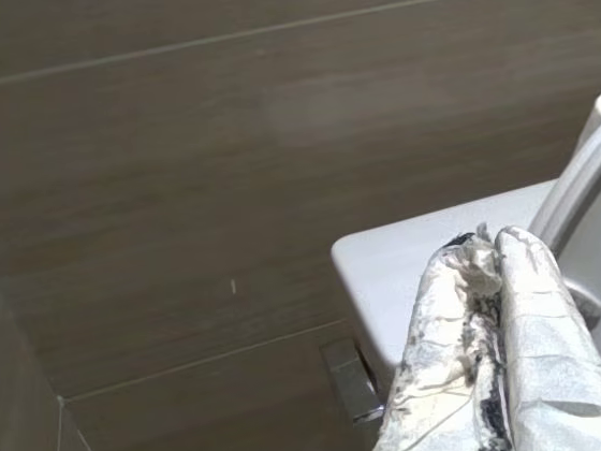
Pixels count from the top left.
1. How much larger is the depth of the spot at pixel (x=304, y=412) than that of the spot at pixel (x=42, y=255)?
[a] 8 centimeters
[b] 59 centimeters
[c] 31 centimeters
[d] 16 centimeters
[d] 16 centimeters
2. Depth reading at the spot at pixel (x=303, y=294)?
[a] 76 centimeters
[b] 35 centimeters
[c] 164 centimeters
[a] 76 centimeters
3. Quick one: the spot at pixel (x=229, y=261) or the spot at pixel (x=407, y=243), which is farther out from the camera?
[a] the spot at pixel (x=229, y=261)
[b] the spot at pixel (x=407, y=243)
[a] the spot at pixel (x=229, y=261)
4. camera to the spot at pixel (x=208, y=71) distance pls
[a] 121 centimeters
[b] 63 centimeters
[b] 63 centimeters
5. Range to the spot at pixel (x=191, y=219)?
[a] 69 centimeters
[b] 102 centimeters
[a] 69 centimeters
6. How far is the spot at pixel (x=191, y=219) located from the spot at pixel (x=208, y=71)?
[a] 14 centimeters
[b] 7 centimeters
[a] 14 centimeters
